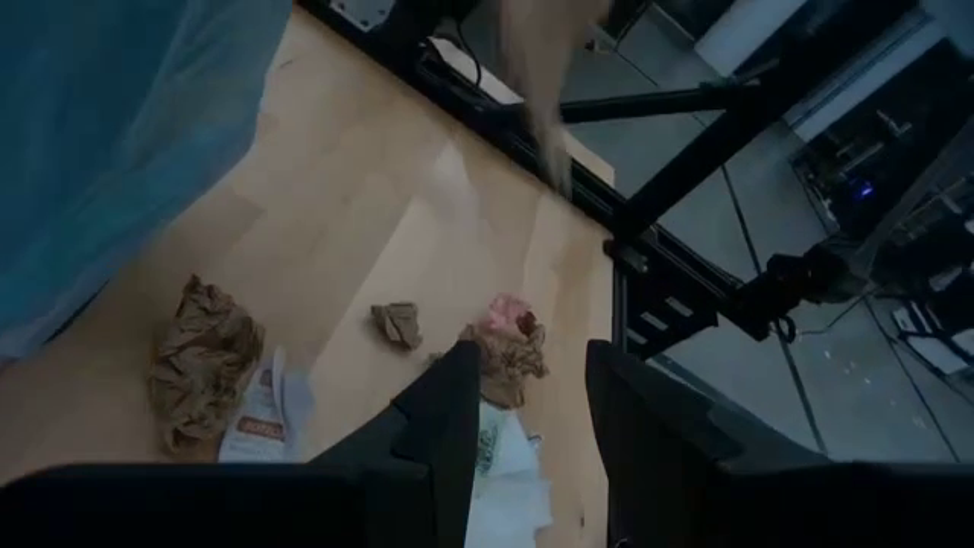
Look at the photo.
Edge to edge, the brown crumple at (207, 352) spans 4.9 centimetres.
